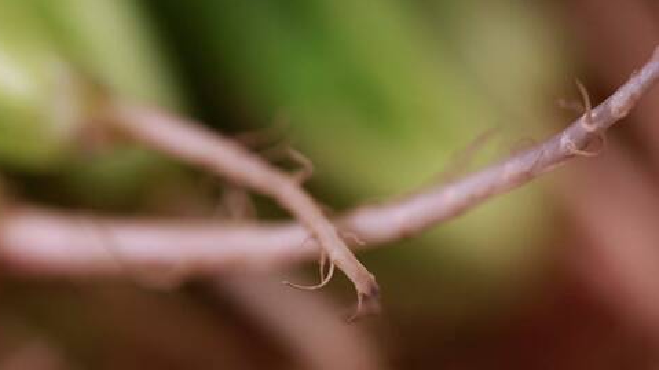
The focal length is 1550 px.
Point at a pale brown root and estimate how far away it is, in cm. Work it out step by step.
Location: (240, 173)
Opposite edges: (113, 102), (377, 286)
Apparent size = √((377 − 113)² + (286 − 102)²) = 322 px
Real size ≈ 2.2 cm
Distance from the camera = focal length × real size ÷ apparent size = 1550 × 2.2 ÷ 322 = 10.6 cm
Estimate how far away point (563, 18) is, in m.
0.138
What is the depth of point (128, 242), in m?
0.114
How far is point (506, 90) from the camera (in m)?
0.135
